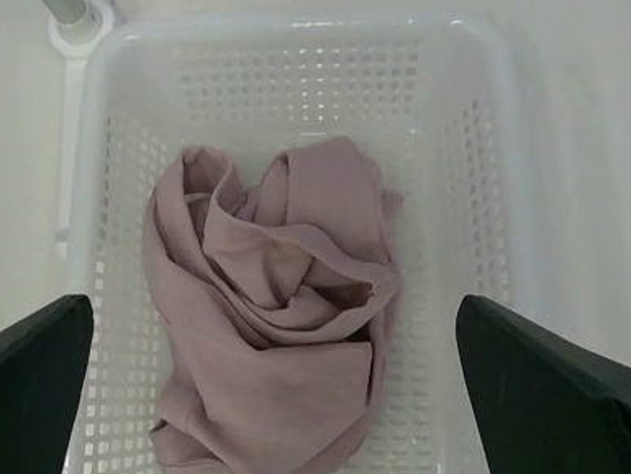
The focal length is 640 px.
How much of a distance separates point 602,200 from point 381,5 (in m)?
0.227

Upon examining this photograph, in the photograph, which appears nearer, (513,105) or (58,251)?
(513,105)

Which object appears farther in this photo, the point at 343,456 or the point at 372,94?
the point at 372,94

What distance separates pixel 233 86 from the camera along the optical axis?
1.441 ft

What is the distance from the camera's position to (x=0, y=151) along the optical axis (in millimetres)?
491

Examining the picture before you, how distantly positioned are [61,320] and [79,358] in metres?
0.015

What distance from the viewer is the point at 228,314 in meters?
0.391

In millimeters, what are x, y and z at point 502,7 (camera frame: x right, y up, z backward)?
(148, 183, -514)

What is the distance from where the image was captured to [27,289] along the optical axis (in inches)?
18.30

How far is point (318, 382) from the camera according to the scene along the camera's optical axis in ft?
1.251

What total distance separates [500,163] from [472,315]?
9.86 inches

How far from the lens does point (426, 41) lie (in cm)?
40.6

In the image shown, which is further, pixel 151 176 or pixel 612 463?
pixel 151 176

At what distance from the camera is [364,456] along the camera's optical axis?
17.02 inches

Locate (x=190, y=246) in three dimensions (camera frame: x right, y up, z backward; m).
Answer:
(-0.080, -0.006, -0.407)

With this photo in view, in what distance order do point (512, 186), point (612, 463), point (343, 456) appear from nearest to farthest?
point (612, 463) → point (512, 186) → point (343, 456)

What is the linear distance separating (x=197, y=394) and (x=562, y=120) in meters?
0.332

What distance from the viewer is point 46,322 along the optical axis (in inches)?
4.78

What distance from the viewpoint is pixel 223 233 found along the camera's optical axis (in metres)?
0.385

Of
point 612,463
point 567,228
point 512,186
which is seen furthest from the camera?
point 567,228

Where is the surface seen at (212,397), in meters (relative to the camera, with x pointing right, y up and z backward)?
(-0.064, -0.099, -0.394)

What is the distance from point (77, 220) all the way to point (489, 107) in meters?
0.255

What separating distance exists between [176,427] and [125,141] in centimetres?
18.7
